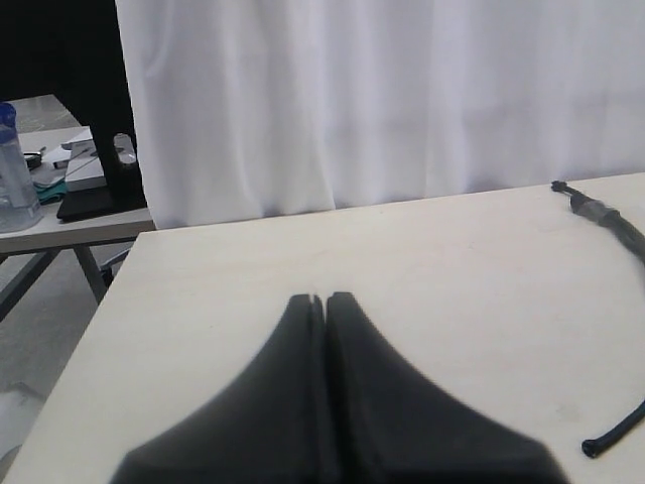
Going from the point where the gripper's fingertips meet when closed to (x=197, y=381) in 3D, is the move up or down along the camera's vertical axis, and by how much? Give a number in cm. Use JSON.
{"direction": "down", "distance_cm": 10.6}

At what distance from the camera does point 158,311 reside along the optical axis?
52.4 centimetres

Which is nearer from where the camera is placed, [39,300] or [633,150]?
[633,150]

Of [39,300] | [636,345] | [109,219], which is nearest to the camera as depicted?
[636,345]

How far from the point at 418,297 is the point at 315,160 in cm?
25.5

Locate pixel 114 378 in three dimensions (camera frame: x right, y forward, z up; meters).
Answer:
(-0.180, 0.436, -0.139)

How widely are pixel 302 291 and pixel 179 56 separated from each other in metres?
0.32

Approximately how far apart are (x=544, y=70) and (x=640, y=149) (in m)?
0.20

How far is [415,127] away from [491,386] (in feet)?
1.25

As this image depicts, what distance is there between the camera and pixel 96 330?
50.4 centimetres

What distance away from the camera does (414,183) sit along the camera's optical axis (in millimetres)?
710

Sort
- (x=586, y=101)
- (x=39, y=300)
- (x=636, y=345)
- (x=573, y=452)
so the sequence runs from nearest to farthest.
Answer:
1. (x=573, y=452)
2. (x=636, y=345)
3. (x=586, y=101)
4. (x=39, y=300)

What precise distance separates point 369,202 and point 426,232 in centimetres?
12.0

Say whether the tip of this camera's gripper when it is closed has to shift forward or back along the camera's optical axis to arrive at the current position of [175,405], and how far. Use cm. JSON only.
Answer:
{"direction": "forward", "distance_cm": 28.1}

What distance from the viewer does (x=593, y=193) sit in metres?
0.68

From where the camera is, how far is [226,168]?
0.67 metres

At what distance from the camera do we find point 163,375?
0.43m

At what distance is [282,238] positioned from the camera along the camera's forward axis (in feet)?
2.13

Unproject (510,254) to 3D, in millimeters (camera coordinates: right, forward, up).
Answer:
(213, 559, -39)

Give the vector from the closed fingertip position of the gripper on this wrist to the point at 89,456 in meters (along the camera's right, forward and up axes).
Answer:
(-0.170, 0.245, -0.140)

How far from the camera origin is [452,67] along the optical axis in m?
0.64

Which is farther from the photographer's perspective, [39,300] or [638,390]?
[39,300]

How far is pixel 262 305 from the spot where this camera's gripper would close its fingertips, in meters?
0.41

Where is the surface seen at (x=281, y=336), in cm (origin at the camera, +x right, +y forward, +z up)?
(-0.7, 9.3, -2.2)

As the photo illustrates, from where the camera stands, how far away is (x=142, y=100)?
2.066 ft

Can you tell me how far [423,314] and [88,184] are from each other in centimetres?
64.7

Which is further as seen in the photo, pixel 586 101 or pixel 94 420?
pixel 586 101
